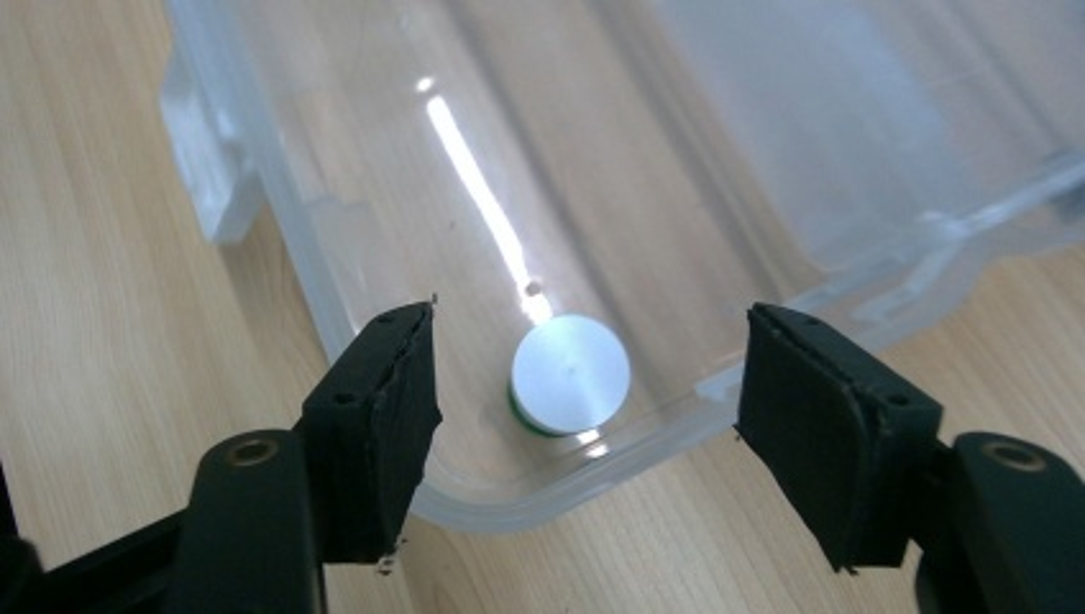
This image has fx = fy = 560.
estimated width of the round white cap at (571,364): 4.0 cm.
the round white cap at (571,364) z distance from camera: 19.3 cm.
